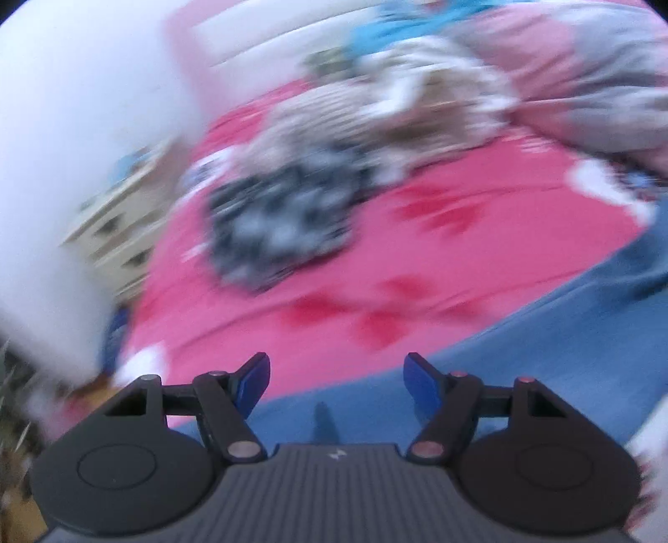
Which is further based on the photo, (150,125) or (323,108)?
(150,125)

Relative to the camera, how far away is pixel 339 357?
290 millimetres

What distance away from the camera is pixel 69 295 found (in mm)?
1028

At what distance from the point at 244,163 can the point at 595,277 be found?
54.3 cm

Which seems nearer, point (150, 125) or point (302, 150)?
point (302, 150)

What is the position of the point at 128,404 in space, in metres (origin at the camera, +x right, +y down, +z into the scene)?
(-0.063, 0.036, 0.074)

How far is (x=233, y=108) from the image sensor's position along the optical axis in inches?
40.78

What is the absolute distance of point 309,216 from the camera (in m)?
0.36

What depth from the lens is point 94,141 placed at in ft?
3.42

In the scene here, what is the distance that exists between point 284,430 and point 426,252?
0.23 m

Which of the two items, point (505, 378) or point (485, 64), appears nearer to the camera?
point (505, 378)

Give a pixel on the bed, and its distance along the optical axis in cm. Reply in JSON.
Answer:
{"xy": [292, 292], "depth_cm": 34.9}

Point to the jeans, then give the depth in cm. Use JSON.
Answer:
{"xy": [521, 359], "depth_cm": 21.2}

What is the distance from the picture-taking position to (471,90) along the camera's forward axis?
35.5 centimetres

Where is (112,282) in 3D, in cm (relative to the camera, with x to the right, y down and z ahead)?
(-101.9, -0.7, 114.3)

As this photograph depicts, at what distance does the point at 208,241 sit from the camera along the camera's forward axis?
396 millimetres

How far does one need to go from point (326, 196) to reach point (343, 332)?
16.8 centimetres

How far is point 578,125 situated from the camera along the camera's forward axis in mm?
303

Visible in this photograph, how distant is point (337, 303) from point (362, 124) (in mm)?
262
